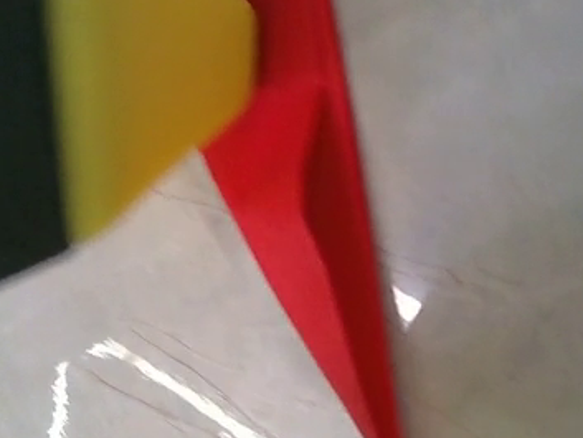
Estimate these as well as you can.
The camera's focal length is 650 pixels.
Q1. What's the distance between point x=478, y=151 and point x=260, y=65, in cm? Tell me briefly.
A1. The distance from point x=478, y=151 to point x=260, y=65 is 3.5 cm.

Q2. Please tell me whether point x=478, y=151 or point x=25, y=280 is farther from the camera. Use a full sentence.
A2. When point x=478, y=151 and point x=25, y=280 are compared by camera distance, the farther is point x=25, y=280.

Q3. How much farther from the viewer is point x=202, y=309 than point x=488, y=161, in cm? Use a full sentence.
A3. The distance from the camera to point x=202, y=309 minus the distance to point x=488, y=161 comes out to 3.4 cm.

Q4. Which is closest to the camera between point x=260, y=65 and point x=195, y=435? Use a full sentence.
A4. Point x=260, y=65 and point x=195, y=435 differ in depth, and the closer of them is point x=260, y=65.

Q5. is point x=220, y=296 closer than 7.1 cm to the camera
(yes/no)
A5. no

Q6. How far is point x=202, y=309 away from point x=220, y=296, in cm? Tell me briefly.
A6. Between point x=202, y=309 and point x=220, y=296, the distance is 0.6 cm.

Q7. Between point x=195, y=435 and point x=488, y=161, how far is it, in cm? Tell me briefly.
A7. The Euclidean distance from point x=488, y=161 to point x=195, y=435 measures 8.2 cm.

